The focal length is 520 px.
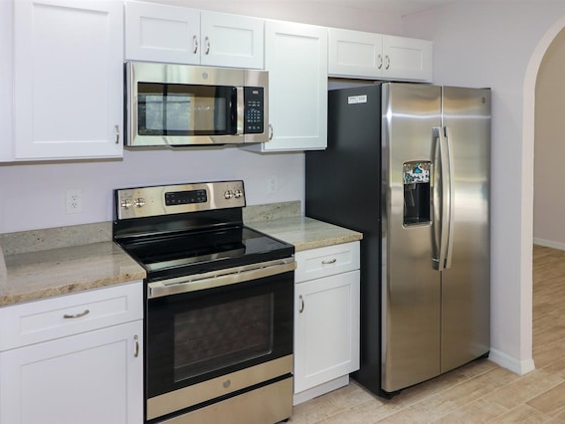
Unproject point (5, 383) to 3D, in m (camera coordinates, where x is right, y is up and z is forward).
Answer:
(-1.01, -0.63, 1.91)

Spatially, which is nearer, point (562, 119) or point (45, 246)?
point (45, 246)

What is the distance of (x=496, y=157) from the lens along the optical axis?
3099 mm

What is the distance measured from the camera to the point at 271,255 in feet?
8.06

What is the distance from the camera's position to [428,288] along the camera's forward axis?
2.86 meters

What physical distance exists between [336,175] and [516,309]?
4.45 ft

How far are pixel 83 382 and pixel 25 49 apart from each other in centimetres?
134

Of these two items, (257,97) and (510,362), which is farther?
(510,362)

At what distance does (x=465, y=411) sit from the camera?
2686 millimetres

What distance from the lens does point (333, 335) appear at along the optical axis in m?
2.79

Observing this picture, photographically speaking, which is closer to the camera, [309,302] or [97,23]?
[97,23]

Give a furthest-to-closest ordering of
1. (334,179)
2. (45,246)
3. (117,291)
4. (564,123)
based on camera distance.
(564,123)
(334,179)
(45,246)
(117,291)

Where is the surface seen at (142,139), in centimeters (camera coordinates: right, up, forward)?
(-63, 33, 235)

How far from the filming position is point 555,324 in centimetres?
381

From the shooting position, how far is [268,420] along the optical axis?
254 centimetres

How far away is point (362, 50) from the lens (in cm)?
305

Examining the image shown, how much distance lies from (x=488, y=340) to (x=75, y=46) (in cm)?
283

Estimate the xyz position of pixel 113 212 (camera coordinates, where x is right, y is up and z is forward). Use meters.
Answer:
(-0.86, 0.00, 2.67)

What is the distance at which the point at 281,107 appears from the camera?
2788mm

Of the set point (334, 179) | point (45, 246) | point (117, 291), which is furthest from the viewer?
point (334, 179)

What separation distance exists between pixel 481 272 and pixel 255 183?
1.48m

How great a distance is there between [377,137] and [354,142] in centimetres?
19

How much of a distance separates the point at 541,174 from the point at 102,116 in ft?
18.0
